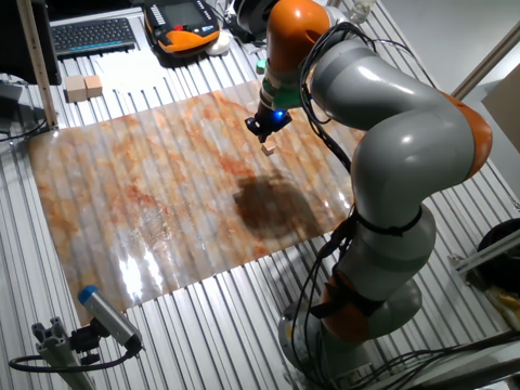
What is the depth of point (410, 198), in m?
0.745
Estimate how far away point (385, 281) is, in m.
0.882
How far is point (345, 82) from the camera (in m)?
0.845
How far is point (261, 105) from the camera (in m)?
1.216
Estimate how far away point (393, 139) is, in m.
0.723
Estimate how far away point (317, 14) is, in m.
0.966
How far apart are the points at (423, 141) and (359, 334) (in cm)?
42.1
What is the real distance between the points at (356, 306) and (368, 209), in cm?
22.7
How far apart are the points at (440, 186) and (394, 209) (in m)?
0.072
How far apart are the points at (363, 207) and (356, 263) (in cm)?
15.1
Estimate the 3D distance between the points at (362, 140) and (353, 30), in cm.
33.0
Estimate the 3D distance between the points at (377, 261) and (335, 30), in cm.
47.3
